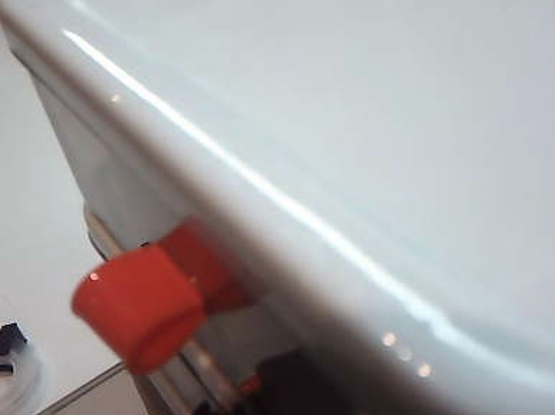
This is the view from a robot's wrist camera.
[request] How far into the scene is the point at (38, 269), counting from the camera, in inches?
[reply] 16.6
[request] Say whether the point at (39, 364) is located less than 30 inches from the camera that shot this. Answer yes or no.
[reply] yes
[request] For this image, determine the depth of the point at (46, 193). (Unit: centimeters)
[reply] 48.3
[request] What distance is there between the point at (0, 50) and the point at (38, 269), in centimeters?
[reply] 35.3
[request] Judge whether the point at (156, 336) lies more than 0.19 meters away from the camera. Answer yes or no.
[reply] no
